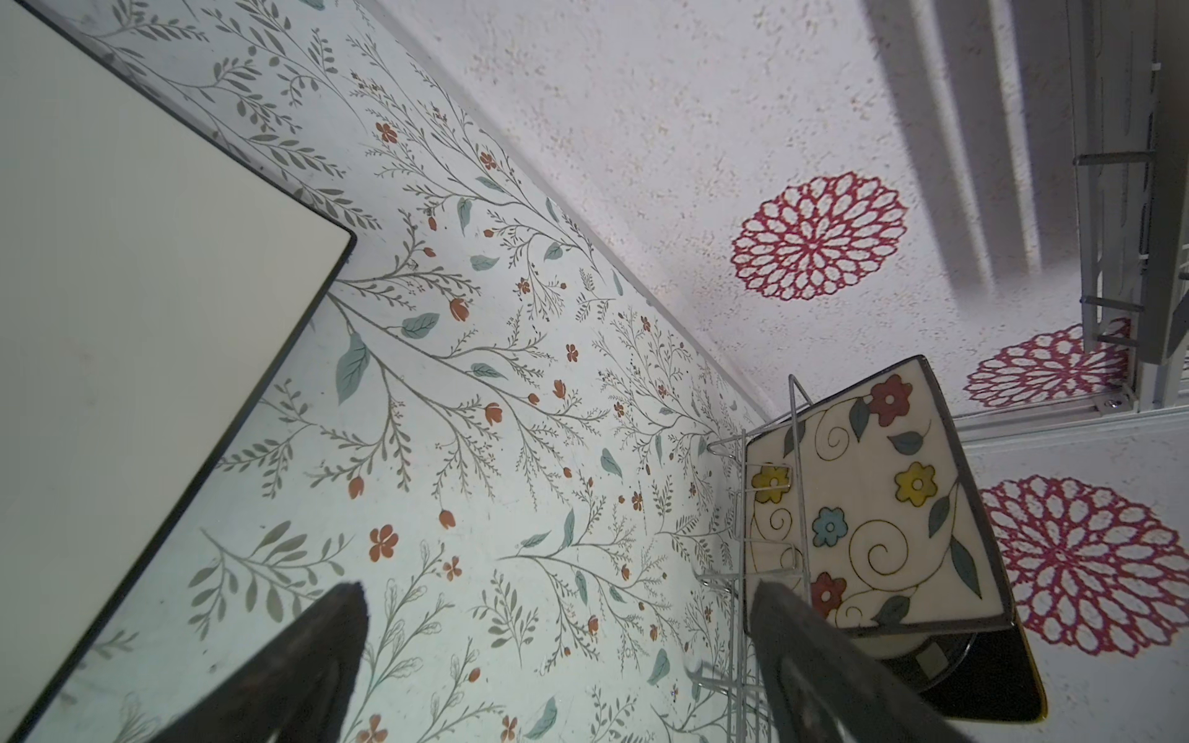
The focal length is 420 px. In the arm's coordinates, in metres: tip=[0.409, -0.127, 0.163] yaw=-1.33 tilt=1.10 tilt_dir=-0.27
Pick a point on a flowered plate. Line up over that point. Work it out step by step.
Flowered plate: at (901, 553)
Spot straight below the gripper: (323, 591)
Gap right in the picture ≈ 0.348 m
Gap up in the picture ≈ 0.016 m
Picture right, in the arm's axes = (cos(yaw), sin(yaw)) = (cos(-1.33), sin(-1.33)) = (0.238, -0.971)
Picture up, in the arm's axes = (-sin(yaw), cos(yaw)) = (0.971, 0.238)
Move = gap right × picture right + gap up × picture up = 0.348 × (0.238, -0.971) + 0.016 × (0.971, 0.238) = (0.098, -0.334) m
Goal = tip + move = (0.409, -0.127) + (0.098, -0.334) = (0.507, -0.461) m
Length of the move = √(0.098² + (-0.334)²) = 0.348 m
Lined up already (within 0.02 m)? 0.348 ≥ 0.02, so no
